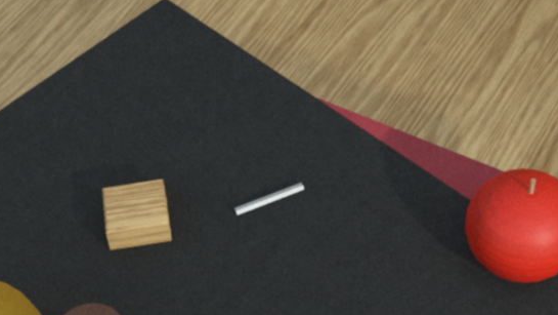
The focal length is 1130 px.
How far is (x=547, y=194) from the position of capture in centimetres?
60.8

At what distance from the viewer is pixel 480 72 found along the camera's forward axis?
164.0cm

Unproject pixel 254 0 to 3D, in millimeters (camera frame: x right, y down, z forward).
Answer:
(-38, -243, 1760)

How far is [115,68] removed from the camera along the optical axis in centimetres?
76.4

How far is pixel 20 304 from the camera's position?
567 mm

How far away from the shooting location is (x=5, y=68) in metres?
1.685

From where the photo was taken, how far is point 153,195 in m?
0.667

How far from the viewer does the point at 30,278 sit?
65.4 centimetres

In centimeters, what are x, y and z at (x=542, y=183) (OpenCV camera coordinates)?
(14.0, 1.4, 61.3)

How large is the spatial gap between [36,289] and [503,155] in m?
0.995

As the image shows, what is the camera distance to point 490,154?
1540 mm
